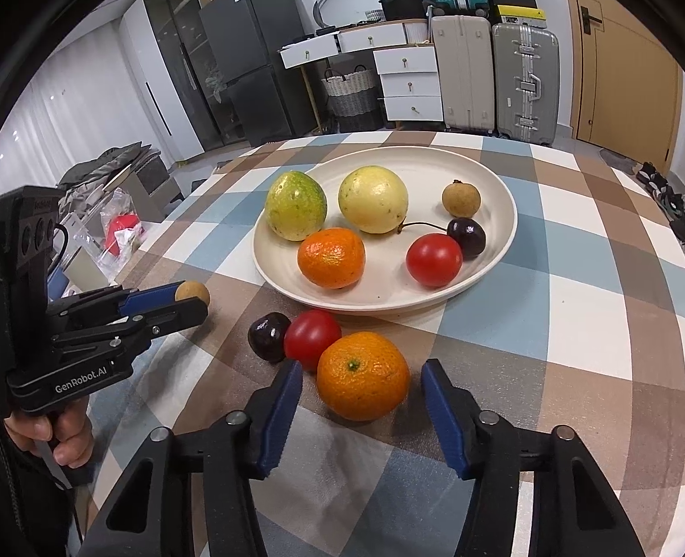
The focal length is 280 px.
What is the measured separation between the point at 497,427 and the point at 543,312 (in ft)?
0.372

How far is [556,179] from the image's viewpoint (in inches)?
8.77

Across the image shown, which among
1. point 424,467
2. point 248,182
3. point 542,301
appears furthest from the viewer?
point 248,182

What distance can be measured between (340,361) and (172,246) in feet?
1.020

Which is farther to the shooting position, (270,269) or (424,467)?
(270,269)

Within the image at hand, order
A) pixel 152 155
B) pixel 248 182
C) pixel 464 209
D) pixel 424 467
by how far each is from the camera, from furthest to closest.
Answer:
1. pixel 152 155
2. pixel 248 182
3. pixel 464 209
4. pixel 424 467

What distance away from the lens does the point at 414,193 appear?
24.1 cm

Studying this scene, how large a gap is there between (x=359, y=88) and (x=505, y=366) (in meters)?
1.922

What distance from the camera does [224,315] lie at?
0.204 m

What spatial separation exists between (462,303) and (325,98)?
6.859ft

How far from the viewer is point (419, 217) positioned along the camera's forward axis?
21.8cm

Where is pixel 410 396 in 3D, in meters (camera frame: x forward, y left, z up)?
(0.131, -0.035, -0.062)

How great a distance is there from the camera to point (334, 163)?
0.902ft

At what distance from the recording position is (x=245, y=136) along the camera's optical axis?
219.8cm

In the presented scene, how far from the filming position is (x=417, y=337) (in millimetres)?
153

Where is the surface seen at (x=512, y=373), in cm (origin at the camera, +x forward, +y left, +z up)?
(12.2, -9.2, -5.1)

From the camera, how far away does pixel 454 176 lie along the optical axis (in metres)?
0.237

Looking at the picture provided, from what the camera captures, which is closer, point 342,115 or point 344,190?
point 344,190

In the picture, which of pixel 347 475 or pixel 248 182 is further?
pixel 248 182

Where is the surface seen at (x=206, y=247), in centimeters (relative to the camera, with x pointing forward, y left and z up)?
(28.2, 15.4, 3.7)

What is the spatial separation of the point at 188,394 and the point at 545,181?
1.269 feet

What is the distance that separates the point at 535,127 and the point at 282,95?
5.564 ft

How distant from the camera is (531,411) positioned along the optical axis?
104 millimetres
